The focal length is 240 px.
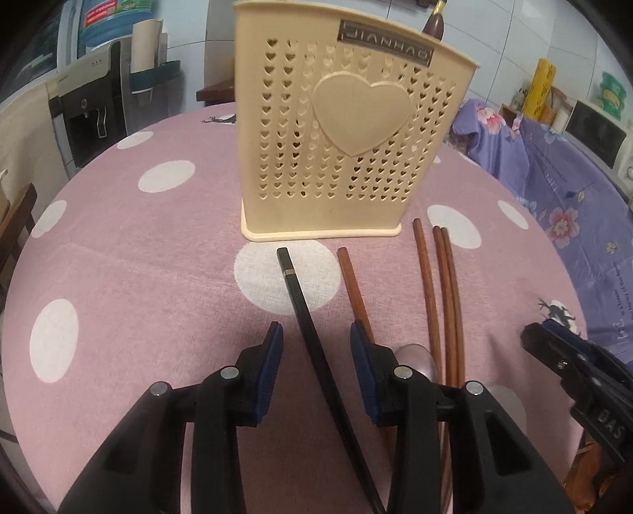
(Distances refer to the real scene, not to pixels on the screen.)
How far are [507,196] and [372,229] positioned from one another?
0.36 meters

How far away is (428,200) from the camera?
25.0cm

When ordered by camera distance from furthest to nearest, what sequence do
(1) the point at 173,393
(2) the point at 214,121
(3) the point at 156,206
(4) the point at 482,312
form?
(2) the point at 214,121 > (3) the point at 156,206 > (4) the point at 482,312 > (1) the point at 173,393

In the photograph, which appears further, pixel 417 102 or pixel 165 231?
pixel 165 231

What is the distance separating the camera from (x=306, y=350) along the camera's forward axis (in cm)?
12.6

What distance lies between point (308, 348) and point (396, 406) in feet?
0.22

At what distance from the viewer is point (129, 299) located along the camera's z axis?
0.408 feet

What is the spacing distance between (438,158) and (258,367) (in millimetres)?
433

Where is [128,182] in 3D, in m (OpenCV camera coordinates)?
(-0.216, -0.095, 0.204)

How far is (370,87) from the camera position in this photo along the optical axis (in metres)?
0.10

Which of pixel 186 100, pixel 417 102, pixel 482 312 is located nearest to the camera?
pixel 417 102

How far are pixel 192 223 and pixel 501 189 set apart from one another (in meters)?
0.50

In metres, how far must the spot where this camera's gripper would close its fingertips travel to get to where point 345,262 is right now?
0.05

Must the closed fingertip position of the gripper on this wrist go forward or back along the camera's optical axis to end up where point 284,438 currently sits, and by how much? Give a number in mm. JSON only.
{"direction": "back", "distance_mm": 36}

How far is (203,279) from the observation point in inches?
5.68

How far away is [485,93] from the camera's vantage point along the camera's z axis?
2.463 ft

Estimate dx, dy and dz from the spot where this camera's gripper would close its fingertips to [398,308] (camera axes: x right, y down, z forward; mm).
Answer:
(54, -6, 22)

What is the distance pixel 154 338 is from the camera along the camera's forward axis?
0.11m

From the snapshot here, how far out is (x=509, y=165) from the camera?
0.58 metres

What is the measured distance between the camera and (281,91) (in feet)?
0.31

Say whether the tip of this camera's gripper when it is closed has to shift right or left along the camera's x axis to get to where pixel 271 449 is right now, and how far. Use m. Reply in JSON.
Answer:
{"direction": "left", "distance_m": 0.022}

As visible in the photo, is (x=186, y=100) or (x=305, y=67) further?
(x=186, y=100)

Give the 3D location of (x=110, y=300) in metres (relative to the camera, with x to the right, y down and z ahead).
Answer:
(-0.141, 0.024, 0.120)

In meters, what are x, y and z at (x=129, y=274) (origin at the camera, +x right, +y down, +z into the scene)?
(-0.134, 0.007, 0.135)

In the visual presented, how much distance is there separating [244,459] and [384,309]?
12.1 centimetres

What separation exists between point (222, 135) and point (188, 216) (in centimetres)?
18.8
